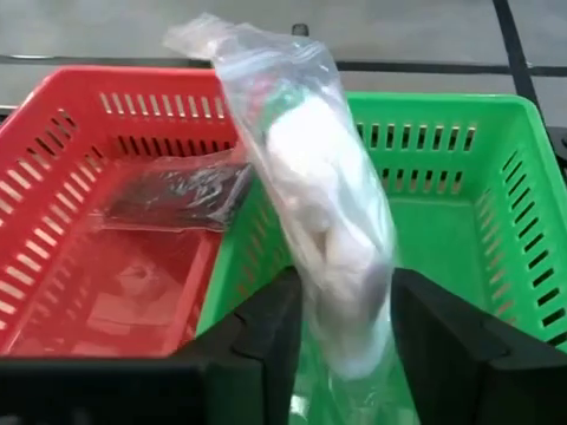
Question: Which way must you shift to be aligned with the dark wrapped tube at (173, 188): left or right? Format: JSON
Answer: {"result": "left"}

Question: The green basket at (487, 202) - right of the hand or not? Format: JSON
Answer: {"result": true}

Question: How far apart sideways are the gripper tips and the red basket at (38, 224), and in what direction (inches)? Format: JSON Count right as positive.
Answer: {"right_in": -5.5}

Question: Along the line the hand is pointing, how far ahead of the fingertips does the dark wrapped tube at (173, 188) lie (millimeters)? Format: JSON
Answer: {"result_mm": 46}

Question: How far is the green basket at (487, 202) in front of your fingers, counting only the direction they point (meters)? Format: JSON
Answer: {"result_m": 0.072}

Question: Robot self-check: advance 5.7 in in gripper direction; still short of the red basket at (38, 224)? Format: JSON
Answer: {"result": false}

